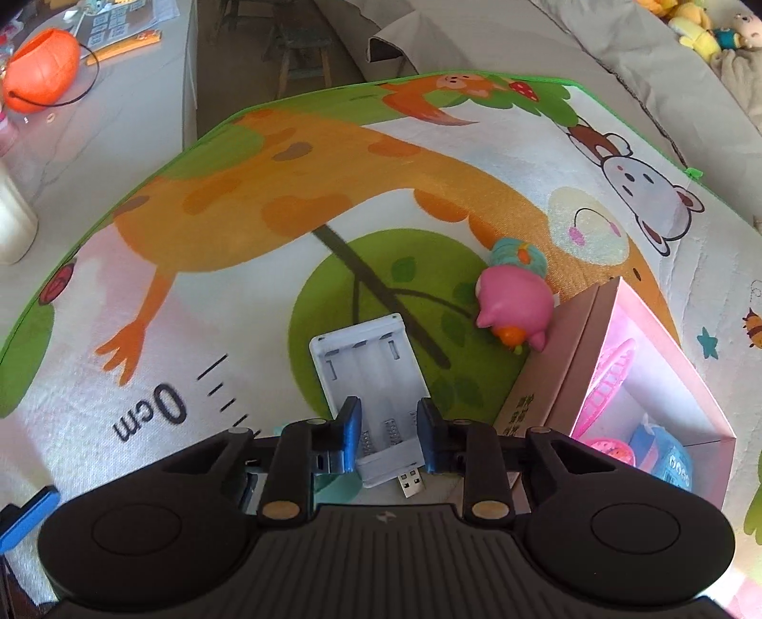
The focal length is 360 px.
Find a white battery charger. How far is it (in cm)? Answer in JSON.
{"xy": [369, 381], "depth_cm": 17.5}
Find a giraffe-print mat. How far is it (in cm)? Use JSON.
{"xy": [267, 200], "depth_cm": 21.7}
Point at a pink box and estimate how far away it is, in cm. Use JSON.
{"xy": [562, 362], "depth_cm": 16.5}
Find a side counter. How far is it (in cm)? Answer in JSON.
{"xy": [119, 110], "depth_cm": 32.2}
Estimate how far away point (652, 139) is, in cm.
58.9
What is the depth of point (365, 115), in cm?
32.7
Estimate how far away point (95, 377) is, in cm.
14.3
